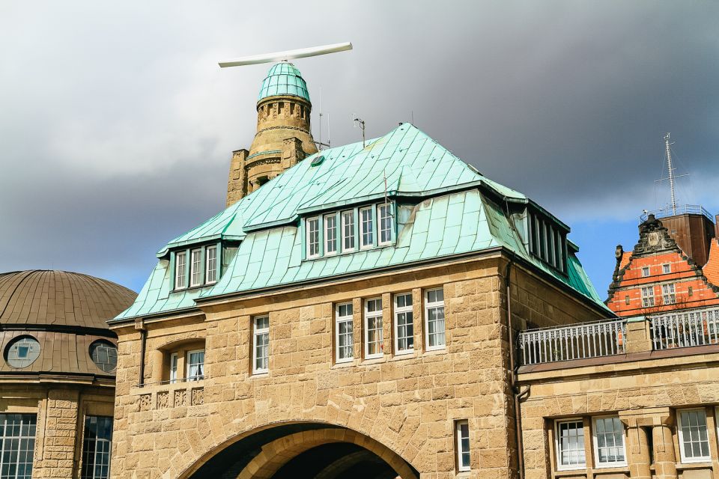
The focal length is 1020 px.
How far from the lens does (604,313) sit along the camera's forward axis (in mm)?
30734

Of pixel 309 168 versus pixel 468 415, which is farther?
pixel 309 168

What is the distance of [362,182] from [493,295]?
5973mm

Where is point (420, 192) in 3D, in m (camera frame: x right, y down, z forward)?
(1.59, -1.22, 26.47)

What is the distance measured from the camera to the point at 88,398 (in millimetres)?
36688

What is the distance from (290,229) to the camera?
28.4m

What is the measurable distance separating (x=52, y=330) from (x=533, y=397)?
21.0m

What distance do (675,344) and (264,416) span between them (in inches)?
406

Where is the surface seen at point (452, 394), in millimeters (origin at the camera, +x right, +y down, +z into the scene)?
(2149, 3581, 23469)

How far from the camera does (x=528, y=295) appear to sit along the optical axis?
25.3 metres

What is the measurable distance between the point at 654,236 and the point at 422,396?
33.8 metres

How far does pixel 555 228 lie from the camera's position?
29125 mm

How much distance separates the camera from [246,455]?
1105 inches

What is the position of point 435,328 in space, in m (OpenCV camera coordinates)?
(1.83, 2.15, 24.52)

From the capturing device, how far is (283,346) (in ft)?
86.0

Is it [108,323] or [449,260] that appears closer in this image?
[449,260]

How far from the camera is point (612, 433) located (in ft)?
74.7

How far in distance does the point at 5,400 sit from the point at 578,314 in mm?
20260

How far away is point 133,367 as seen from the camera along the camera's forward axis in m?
29.9

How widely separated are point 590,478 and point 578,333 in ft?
11.4

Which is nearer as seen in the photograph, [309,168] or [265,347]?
[265,347]
